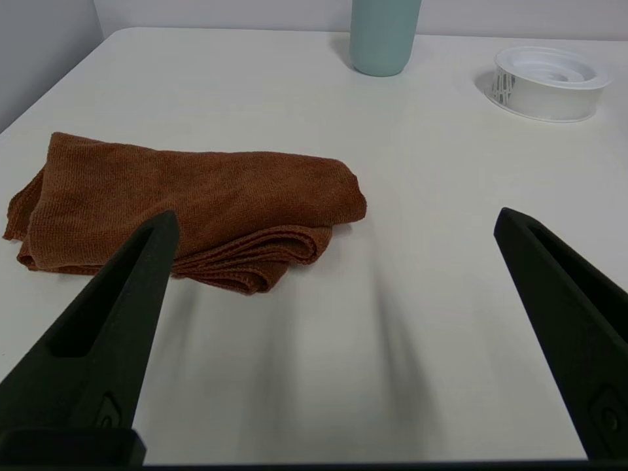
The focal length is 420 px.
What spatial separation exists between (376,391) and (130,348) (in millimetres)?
128

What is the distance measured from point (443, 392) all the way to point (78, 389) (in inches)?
6.27

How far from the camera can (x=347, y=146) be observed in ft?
1.136

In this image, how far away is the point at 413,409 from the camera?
18.0 centimetres

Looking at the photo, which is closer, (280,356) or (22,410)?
(22,410)

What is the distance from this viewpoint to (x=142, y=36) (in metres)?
0.539

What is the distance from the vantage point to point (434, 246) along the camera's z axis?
0.848 feet

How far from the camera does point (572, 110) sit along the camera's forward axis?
389 mm

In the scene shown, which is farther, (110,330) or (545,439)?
(545,439)

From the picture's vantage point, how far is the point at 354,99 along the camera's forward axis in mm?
415

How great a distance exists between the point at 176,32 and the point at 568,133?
476 millimetres

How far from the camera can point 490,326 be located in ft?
0.704

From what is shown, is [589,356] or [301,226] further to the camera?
[301,226]

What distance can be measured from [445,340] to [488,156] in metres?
0.194

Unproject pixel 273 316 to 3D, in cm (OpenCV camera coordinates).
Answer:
(-2.1, 4.1, 21.5)

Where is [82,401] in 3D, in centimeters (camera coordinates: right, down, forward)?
(-3.7, 2.6, 6.6)

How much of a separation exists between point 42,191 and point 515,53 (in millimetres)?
441

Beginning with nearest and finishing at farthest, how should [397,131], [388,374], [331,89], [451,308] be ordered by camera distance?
[388,374] < [451,308] < [397,131] < [331,89]

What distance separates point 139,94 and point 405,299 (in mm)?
333

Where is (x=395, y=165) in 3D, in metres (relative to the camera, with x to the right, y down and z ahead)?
(0.063, -0.054, 0.327)

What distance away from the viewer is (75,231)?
211 mm

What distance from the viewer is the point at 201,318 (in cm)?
21.2

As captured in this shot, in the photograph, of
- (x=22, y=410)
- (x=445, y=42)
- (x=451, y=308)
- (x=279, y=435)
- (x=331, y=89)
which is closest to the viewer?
(x=22, y=410)
